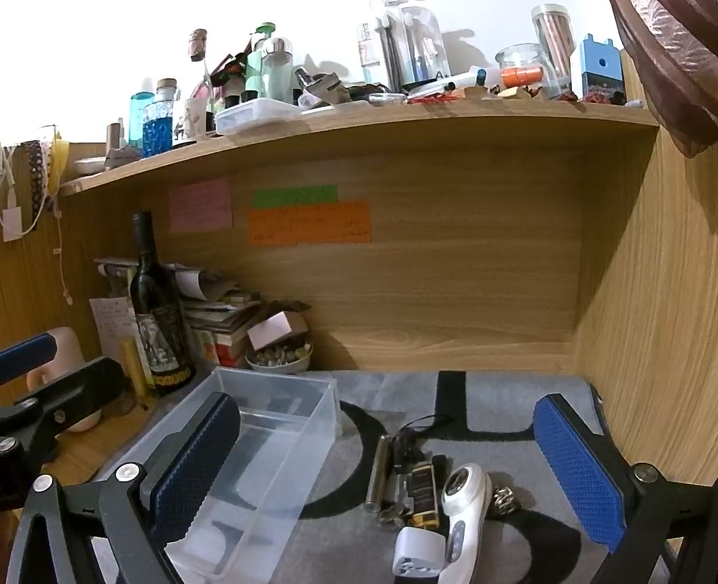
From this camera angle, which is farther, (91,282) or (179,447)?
(91,282)

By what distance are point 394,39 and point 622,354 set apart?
491 mm

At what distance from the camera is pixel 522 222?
0.46 meters

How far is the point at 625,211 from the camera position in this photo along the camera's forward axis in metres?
0.30

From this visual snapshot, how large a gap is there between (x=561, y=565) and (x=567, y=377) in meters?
0.28

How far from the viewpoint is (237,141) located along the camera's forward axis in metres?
0.30

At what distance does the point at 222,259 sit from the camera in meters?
0.59

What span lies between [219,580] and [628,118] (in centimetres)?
46.3

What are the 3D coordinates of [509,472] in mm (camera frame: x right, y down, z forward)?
(153, 187, 306)

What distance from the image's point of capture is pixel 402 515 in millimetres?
266

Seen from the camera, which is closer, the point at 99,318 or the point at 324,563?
the point at 324,563

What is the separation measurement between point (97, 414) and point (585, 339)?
0.75 m

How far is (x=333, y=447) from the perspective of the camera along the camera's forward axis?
1.238 ft

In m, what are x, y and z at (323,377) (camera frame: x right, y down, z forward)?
(-0.055, 0.127, 0.515)

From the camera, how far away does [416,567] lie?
20.2cm

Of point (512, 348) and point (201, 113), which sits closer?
point (201, 113)

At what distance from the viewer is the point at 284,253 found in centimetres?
56.2

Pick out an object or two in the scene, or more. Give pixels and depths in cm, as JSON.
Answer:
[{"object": "gray mat", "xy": [514, 396], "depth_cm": 42.2}, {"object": "silver tube", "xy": [378, 473], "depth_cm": 32.0}, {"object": "little white box", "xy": [418, 551], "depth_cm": 20.4}, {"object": "white shaver", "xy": [466, 516], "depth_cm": 23.6}]
